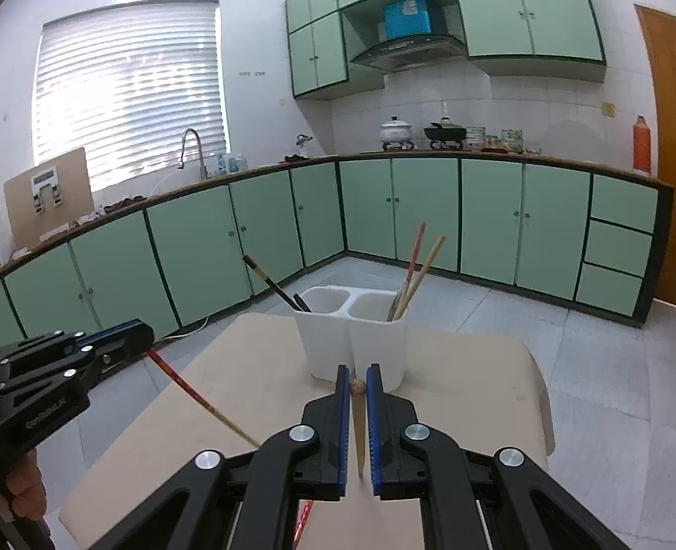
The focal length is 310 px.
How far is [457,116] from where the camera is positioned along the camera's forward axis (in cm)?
186.6

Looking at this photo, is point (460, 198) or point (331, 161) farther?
point (331, 161)

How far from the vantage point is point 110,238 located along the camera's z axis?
1163mm

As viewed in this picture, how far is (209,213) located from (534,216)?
1689mm

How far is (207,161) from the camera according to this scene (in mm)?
1947

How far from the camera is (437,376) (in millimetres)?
406

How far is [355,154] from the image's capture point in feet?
6.602

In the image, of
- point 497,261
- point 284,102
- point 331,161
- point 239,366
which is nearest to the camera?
point 239,366

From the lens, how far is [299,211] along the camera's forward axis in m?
1.975

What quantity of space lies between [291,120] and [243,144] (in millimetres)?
517

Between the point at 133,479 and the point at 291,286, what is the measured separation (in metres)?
1.730

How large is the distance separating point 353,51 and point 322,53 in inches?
9.96

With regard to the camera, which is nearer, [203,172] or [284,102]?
[203,172]

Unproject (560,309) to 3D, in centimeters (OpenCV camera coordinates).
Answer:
(119.0, 16.7, 131.3)

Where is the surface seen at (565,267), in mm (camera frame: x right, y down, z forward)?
(1169, -58, 1253)

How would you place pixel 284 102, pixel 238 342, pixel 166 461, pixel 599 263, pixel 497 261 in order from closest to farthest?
1. pixel 166 461
2. pixel 238 342
3. pixel 599 263
4. pixel 497 261
5. pixel 284 102

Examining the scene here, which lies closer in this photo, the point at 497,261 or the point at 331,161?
the point at 497,261

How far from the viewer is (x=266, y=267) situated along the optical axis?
6.052 feet

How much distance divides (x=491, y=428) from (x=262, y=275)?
13.28 inches

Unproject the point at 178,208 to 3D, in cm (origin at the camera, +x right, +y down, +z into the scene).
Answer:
(-81.8, -35.0, 138.3)

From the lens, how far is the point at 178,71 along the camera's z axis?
1581mm

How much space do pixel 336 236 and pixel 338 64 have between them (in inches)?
52.68

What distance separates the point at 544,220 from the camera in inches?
49.85
